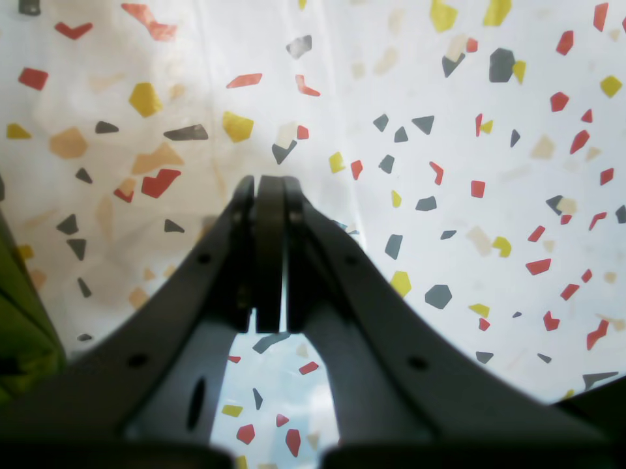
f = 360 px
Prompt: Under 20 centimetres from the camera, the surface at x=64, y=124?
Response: Yep

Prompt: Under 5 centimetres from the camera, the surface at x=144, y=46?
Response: Nope

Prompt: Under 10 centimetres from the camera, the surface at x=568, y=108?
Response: Nope

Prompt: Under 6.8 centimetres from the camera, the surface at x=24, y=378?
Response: Nope

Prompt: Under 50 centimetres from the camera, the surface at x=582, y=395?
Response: Yep

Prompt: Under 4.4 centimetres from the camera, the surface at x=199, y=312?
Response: Nope

